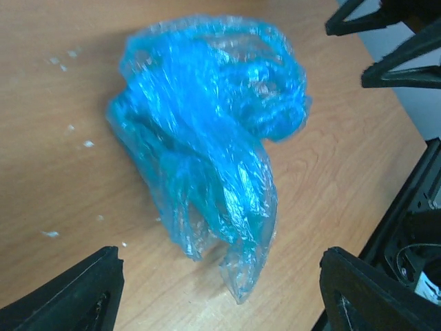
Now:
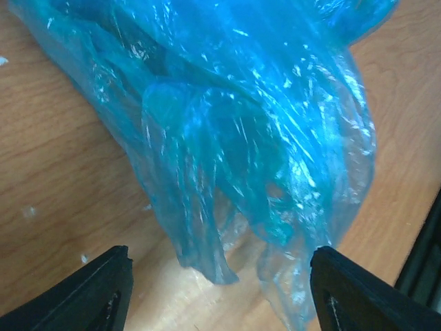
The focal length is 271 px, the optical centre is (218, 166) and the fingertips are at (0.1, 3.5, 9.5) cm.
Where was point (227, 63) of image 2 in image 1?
[198, 145]
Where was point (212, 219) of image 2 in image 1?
[186, 216]
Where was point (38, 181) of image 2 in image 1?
[104, 202]
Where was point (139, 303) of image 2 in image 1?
[153, 272]
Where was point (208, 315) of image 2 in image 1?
[193, 286]
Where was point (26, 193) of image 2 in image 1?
[98, 208]
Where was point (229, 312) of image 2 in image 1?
[207, 286]
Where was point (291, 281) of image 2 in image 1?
[237, 267]
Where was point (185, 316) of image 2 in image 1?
[178, 284]
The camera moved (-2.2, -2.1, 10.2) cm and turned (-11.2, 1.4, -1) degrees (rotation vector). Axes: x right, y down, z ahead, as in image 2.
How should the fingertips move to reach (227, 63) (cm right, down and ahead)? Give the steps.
Same point in image 1: (198, 145)
Lens distortion: small, but the parallax is too slight for a reliable depth
Depth by eye ≈ 9.2 cm
Right of the camera = (x - centre x) · depth / focal length = (227 - 218) · 9.2 / 271 = 0.3 cm
Down from the camera = (y - centre y) · depth / focal length = (63 - 166) · 9.2 / 271 = -3.5 cm
Offset = (right, down, depth) - fingertips = (0.3, -3.5, 9.2) - (0.1, 3.5, 9.5) = (0.2, -7.0, -0.3) cm
Between the fingers? no
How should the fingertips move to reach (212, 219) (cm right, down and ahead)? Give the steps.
Same point in image 1: (186, 216)
Lens distortion: small
Corrected for the turn = (186, 216) rotated by (11.2, -1.4, 1) degrees = (179, 162)
Disparity in y = 162 - 219 = -57 px
Pixels from centre = 162 - 166 = -4 px
Depth = (focal length · move down - pixels from centre · move ahead) / disparity = (271 · (-2.1) - (-4) · 10.2) / (-57) = (-569.1 - (-40.8)) / (-57) = -528.3 / (-57) = 9.3 cm
Right of the camera = (x - centre x) · depth / focal length = (212 - 218) · 9.3 / 271 = -0.2 cm
Down from the camera = (y - centre y) · depth / focal length = (219 - 166) · 9.3 / 271 = 1.8 cm
Offset = (right, down, depth) - fingertips = (-0.2, 1.8, 9.3) - (0.1, 3.5, 9.5) = (-0.3, -1.7, -0.2) cm
Between the fingers? maybe
